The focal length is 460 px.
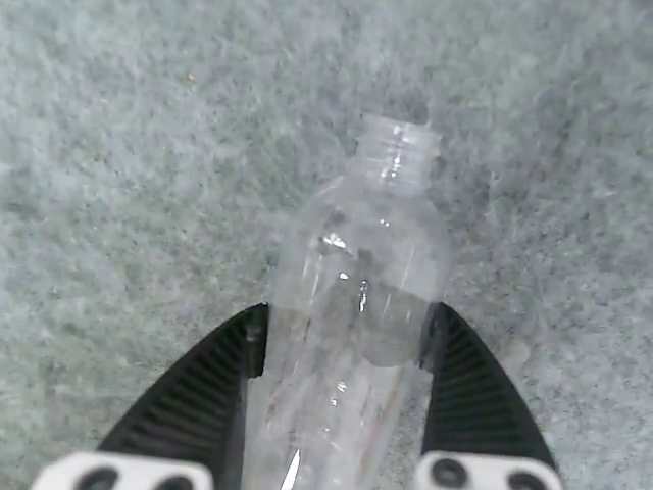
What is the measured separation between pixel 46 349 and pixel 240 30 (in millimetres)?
114

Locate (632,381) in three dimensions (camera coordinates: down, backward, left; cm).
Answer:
(4.7, -16.0, -10.3)

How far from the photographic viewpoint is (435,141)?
128 mm

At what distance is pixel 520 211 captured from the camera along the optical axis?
0.137 m

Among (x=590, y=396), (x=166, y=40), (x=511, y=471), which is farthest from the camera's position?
(x=590, y=396)

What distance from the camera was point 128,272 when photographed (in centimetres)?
13.8

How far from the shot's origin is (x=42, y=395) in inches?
5.96

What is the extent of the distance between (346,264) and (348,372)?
0.036 meters

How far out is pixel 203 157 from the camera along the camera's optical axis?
127mm

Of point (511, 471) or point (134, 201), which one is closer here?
point (511, 471)

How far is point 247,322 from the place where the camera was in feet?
0.395

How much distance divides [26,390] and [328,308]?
4.11 inches

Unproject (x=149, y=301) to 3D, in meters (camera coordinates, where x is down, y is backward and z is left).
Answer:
(0.017, -0.141, 0.057)

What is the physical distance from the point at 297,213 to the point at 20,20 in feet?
0.278

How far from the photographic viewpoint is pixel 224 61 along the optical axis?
0.119m

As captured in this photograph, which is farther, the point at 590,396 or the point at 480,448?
the point at 590,396

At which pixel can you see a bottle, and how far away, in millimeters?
(357, 256), 129 millimeters

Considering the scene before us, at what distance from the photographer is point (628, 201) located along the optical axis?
138 mm
